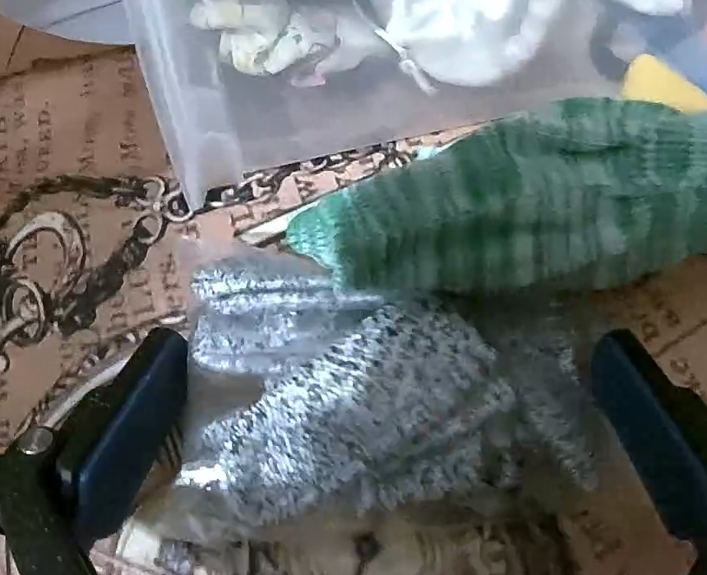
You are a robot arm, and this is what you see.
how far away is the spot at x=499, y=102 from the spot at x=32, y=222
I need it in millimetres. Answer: 156
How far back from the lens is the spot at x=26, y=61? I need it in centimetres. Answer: 14.9
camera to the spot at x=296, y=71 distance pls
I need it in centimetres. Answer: 11.1
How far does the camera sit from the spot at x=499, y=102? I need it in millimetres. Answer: 150
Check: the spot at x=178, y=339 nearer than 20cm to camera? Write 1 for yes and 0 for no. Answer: 1
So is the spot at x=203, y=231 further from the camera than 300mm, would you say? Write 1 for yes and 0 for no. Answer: 0
